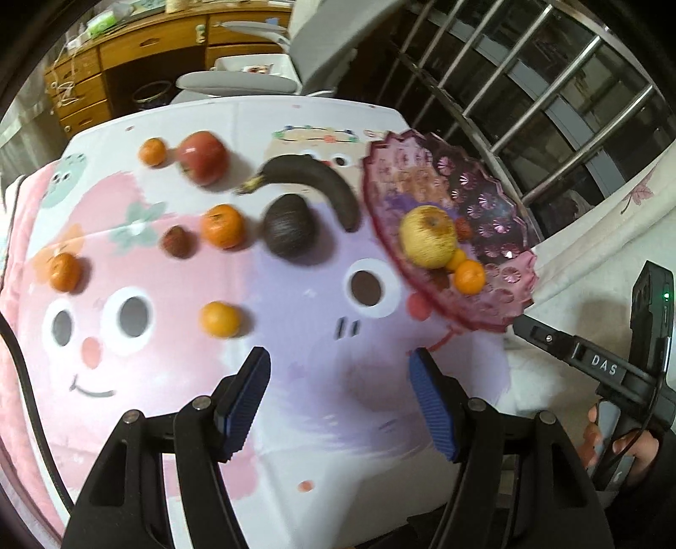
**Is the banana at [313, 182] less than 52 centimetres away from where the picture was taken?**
Yes.

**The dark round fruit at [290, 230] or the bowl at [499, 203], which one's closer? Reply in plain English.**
the dark round fruit

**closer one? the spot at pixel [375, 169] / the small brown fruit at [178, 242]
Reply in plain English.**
The small brown fruit at [178, 242], I think.

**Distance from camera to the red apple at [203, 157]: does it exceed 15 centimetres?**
Yes.

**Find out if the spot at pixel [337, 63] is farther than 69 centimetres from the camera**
No.

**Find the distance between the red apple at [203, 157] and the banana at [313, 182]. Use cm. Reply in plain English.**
Estimated: 13.1 centimetres.

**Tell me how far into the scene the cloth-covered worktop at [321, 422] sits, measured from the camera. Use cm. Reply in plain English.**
Around 21.8 centimetres.

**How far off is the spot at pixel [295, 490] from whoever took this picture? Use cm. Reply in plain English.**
Roughly 18.8 centimetres from the viewpoint.

